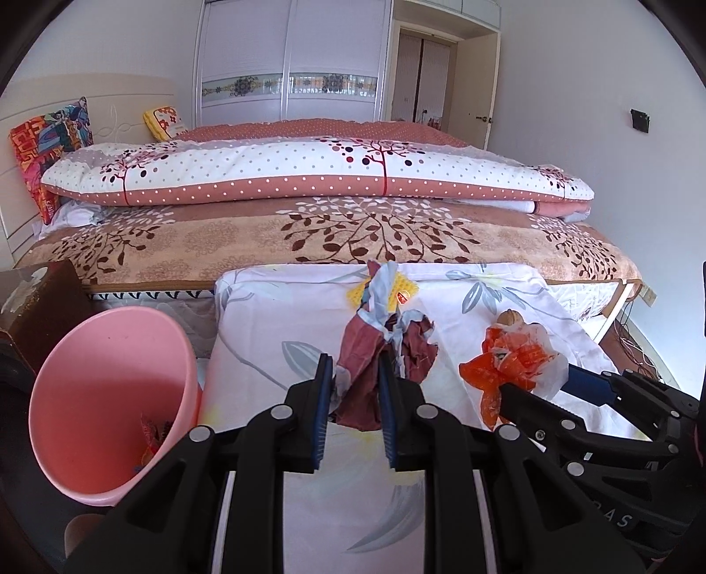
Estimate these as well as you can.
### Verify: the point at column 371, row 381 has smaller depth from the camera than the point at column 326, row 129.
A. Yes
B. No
A.

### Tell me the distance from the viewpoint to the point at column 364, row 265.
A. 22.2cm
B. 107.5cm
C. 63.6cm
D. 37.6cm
D.

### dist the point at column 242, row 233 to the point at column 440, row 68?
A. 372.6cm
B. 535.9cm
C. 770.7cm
A.

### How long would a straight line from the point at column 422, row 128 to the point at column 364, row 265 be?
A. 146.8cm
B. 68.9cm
A.

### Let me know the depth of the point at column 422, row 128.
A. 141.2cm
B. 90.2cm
A.

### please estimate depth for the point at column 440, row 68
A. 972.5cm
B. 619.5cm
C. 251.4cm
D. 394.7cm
C.

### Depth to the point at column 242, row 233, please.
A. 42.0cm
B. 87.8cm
A.

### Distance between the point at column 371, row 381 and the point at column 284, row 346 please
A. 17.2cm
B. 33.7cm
A.

